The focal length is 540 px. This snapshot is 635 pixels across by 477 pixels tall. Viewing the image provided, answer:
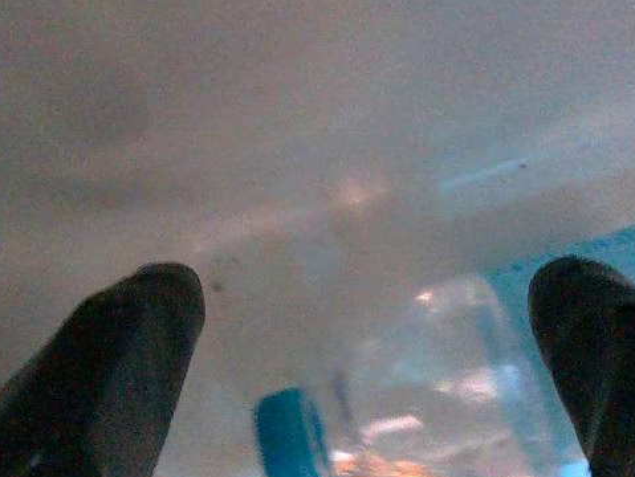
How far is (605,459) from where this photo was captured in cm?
7.4

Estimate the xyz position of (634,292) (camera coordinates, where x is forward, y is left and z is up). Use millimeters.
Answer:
(61, -37, -6)

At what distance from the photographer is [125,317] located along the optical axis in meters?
0.07

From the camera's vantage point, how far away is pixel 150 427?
0.08 meters

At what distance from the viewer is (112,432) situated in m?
0.07

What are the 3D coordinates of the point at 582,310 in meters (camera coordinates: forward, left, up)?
(0.081, -0.040, -0.011)

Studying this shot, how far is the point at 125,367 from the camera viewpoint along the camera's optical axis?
2.74 inches

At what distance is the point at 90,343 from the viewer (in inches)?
2.72

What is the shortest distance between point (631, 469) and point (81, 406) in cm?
7.1

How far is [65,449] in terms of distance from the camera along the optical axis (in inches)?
2.28

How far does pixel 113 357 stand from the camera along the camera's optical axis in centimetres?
6.9

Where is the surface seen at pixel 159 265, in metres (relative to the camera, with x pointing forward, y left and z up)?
(0.094, 0.027, -0.005)

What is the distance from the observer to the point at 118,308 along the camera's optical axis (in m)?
0.08
